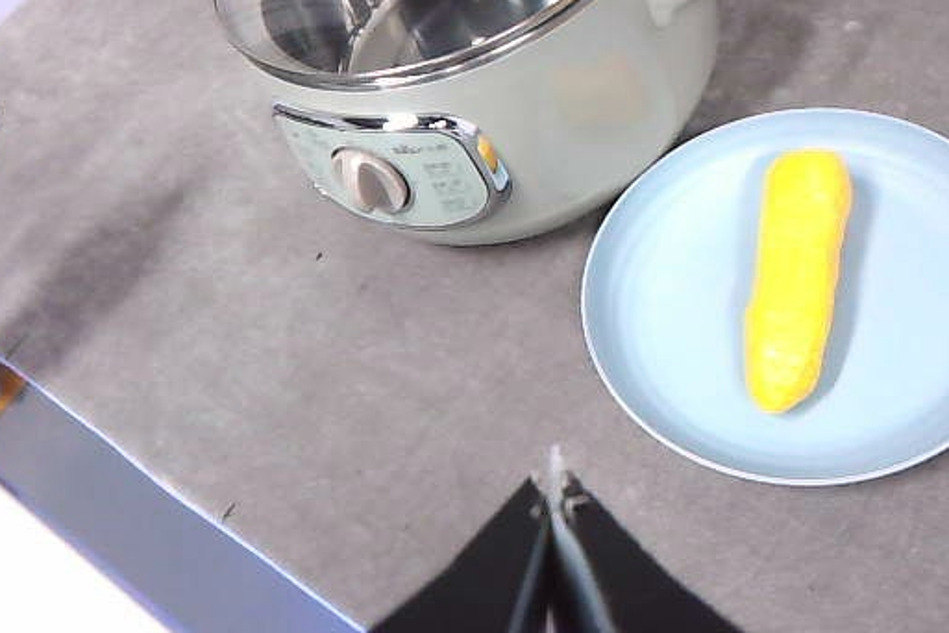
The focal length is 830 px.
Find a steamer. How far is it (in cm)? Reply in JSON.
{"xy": [504, 99], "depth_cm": 36.1}
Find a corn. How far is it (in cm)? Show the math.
Location: (796, 280)
Endpoints: (776, 414), (813, 150)
Span in the image = √((813 - 776)² + (414 - 150)²) = 267 px
Actual span ≈ 12.6 cm
Depth = focal length × actual span / span in the image = 830 × 12.6 / 267 = 39.2 cm
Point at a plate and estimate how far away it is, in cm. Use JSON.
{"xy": [927, 289], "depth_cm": 38.0}
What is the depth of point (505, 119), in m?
0.369
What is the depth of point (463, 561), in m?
0.098
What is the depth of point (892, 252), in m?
0.394
